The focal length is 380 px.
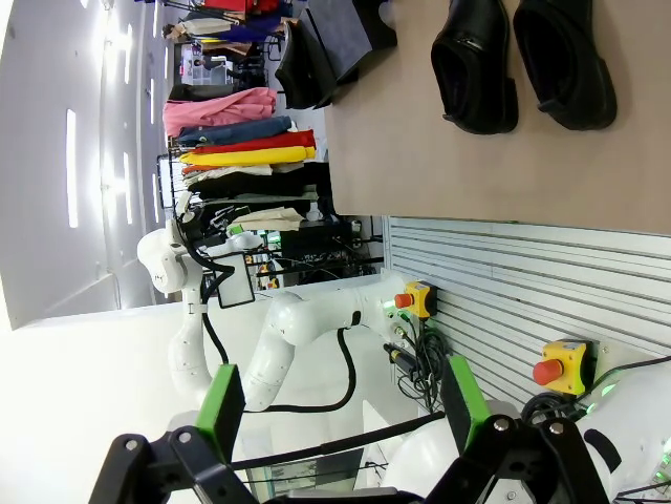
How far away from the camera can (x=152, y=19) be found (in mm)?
4695

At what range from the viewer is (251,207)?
2.266 m

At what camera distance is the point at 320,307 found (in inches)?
40.00

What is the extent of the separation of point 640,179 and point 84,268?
4.228m

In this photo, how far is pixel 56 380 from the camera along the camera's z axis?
124.3 centimetres

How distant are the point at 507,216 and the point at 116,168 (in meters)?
4.906

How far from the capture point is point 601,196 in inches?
13.81

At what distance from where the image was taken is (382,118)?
825 mm

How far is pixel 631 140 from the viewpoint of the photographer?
0.297m

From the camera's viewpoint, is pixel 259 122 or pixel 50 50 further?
pixel 50 50

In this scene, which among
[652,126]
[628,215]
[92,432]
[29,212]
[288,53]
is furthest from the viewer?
[29,212]

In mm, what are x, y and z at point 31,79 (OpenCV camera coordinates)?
(-2732, -1611, 2325)

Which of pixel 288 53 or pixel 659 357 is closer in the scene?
pixel 659 357

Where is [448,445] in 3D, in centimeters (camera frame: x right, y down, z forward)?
(10.7, 17.9, 32.6)

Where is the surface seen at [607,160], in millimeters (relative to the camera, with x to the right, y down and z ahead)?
(296, -108, 333)

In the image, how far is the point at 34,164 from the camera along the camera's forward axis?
251.8cm

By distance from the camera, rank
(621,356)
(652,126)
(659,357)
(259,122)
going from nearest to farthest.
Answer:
(652,126)
(659,357)
(621,356)
(259,122)

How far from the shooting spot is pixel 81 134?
3312 millimetres

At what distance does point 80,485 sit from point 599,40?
2203 millimetres

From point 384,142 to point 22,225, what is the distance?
3.098 m

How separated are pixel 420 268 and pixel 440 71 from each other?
643 mm

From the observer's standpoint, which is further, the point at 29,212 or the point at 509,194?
the point at 29,212

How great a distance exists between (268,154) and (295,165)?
23.4 cm
